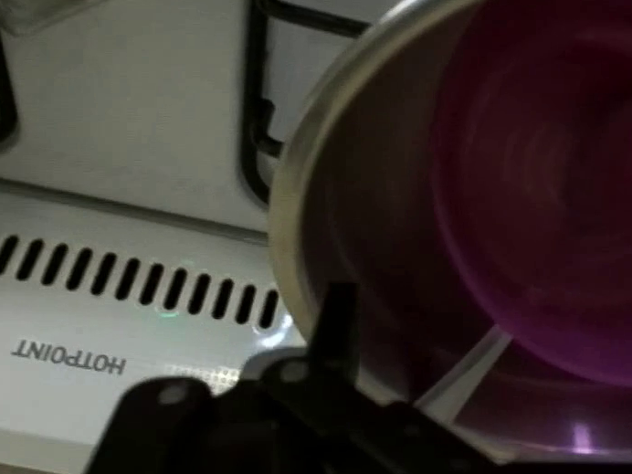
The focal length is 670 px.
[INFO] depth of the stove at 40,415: 11.5in
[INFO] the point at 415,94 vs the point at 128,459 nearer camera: the point at 128,459
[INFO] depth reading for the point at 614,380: 7.3in
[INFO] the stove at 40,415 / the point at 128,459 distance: 8.6in
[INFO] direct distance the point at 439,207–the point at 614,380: 2.8in
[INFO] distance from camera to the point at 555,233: 7.9in
